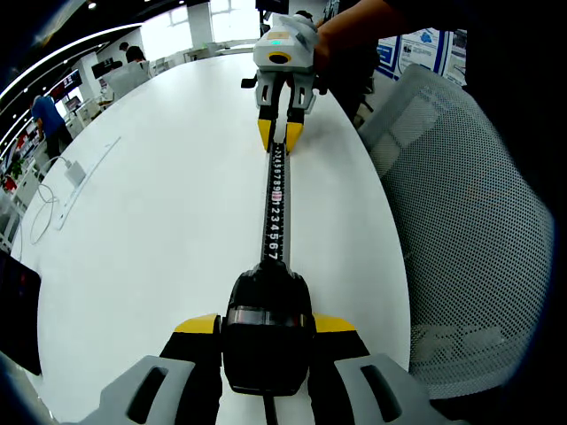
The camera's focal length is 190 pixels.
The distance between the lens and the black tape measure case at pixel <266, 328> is 7.3 centimetres.
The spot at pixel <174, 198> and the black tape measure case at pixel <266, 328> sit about 21.1 centimetres from each other.
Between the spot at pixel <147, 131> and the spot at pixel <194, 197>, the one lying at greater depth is the spot at pixel <147, 131>.
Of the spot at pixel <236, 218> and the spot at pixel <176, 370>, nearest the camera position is the spot at pixel <176, 370>.
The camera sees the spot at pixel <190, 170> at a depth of 25.0 centimetres.
